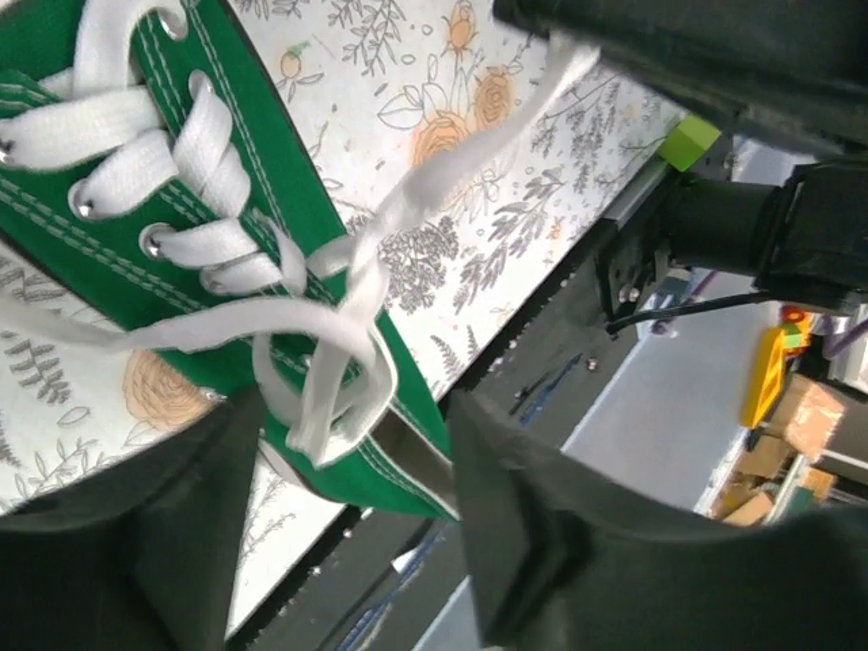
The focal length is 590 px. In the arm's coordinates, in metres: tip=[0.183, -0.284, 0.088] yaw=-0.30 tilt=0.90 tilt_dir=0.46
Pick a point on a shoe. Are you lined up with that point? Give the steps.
Shoe: at (63, 129)
Going straight down, the gripper lands at: (359, 405)
Gap right in the image: about -0.054 m
Gap up in the image: about 0.066 m
Image right, in the arm's axes = (cos(yaw), sin(yaw)) = (cos(-0.30), sin(-0.30)) = (0.955, -0.296)
Image up, in the arm's axes = (-sin(yaw), cos(yaw)) = (0.296, 0.955)
Move = gap right * image right + gap up * image up = -0.054 * (0.955, -0.296) + 0.066 * (0.296, 0.955) = (-0.032, 0.079) m
Target = tip + move = (0.183, -0.284) + (-0.032, 0.079) = (0.151, -0.205) m
Distance to move = sqrt((-0.032)^2 + 0.079^2) = 0.085 m
Lined up (within 0.02 m)? 0.085 >= 0.02, so no
